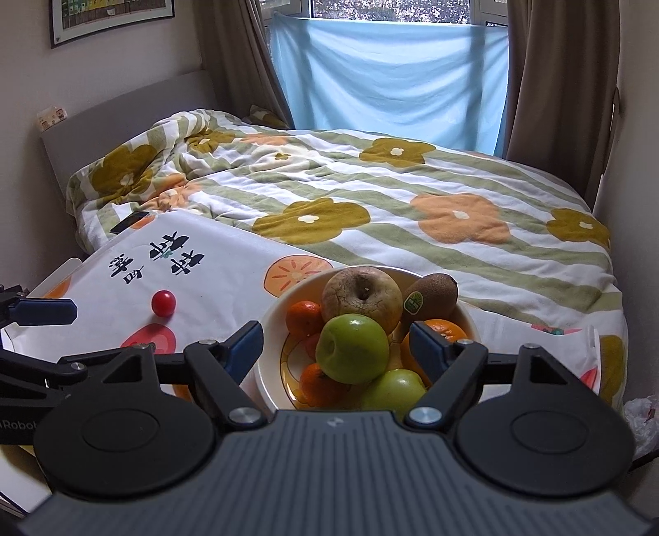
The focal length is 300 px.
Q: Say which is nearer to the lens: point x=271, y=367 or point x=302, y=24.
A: point x=271, y=367
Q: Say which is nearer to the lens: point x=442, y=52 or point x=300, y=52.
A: point x=442, y=52
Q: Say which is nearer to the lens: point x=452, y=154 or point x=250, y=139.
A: point x=452, y=154
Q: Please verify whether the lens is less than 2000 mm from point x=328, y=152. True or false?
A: True.
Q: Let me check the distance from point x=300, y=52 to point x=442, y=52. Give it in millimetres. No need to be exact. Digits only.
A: 773
